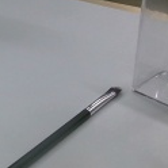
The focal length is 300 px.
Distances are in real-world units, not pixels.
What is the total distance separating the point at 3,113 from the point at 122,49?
179 mm

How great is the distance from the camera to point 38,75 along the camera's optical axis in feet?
1.016

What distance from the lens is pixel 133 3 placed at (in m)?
1.753

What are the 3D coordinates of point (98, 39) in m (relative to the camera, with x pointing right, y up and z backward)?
(0.017, 0.058, -0.396)

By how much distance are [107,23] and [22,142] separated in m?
0.277

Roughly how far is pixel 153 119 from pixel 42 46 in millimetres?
176

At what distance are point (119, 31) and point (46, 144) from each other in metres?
0.252

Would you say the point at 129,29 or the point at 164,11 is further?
the point at 129,29

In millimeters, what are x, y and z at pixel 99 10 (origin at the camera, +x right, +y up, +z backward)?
(25, 125, -509)

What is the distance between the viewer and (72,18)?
472 millimetres

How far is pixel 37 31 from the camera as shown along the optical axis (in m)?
0.419

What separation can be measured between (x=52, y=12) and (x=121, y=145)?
32.5 centimetres

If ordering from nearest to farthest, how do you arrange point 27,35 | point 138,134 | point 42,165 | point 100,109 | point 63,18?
1. point 42,165
2. point 138,134
3. point 100,109
4. point 27,35
5. point 63,18

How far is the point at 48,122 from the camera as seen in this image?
0.242m

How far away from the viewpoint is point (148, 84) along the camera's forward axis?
0.908 feet

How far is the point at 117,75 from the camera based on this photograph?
314 mm

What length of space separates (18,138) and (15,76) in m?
0.097

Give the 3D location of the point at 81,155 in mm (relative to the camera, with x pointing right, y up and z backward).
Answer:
(-2, -49, -214)

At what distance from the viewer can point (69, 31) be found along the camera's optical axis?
0.421 metres

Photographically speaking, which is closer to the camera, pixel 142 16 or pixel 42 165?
pixel 42 165

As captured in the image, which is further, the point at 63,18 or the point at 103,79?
the point at 63,18

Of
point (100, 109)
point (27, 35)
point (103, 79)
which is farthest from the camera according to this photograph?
point (27, 35)

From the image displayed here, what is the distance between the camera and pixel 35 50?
1.185 ft
